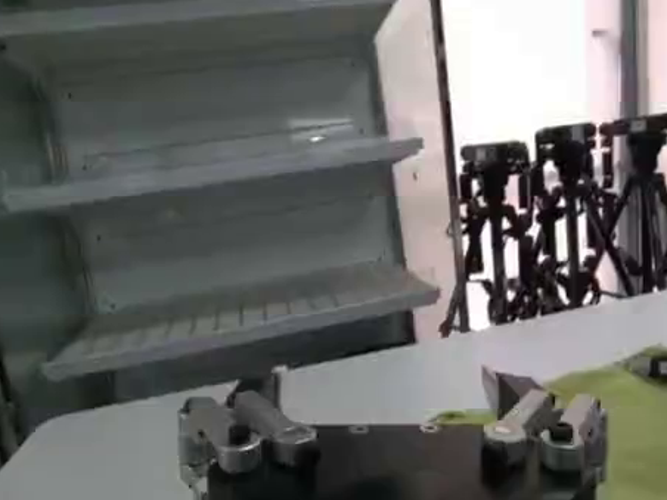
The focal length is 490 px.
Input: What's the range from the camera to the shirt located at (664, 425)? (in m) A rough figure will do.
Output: The distance between the camera and the shirt located at (664, 425) comes out to 0.4 meters.
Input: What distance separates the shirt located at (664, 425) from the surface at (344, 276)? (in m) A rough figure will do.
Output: The direct distance between the shirt located at (664, 425) and the surface at (344, 276) works out to 1.1 meters.
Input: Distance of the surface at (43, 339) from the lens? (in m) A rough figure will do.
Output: The estimated depth of the surface at (43, 339) from the camera is 1.1 meters.
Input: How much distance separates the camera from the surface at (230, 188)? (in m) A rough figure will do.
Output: The distance between the camera and the surface at (230, 188) comes out to 1.4 meters.
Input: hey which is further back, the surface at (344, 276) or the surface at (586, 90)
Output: Of the surface at (344, 276) and the surface at (586, 90), the more remote from the camera is the surface at (586, 90).
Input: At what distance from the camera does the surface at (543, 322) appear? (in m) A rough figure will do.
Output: Judging by eye, the surface at (543, 322) is 0.7 meters from the camera.
